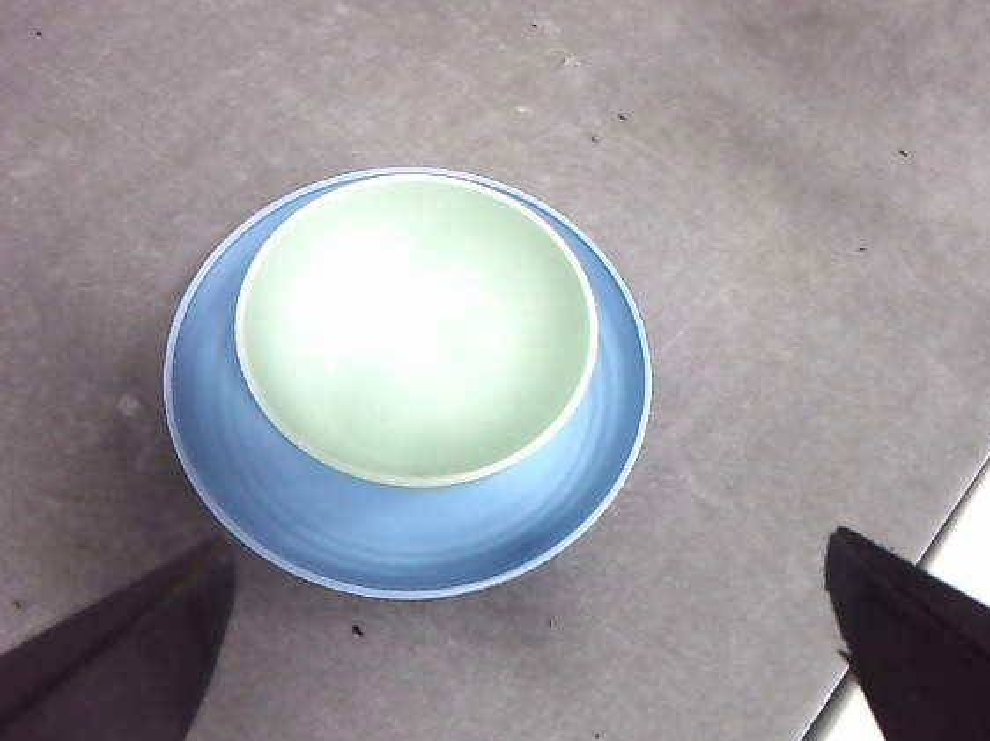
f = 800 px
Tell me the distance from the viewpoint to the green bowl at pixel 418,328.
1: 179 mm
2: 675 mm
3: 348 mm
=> 3
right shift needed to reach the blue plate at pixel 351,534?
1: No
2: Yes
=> 1
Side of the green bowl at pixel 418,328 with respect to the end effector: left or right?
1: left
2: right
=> 1
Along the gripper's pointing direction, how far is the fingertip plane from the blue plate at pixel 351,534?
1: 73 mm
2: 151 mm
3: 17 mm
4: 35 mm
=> 2
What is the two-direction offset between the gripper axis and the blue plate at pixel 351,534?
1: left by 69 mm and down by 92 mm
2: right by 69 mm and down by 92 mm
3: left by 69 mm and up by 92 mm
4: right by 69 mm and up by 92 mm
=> 1
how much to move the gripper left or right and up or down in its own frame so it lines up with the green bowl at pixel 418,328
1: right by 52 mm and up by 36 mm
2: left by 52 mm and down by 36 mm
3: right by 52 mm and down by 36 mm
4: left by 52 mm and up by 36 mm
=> 2
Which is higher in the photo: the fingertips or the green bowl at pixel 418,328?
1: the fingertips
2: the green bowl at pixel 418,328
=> 2
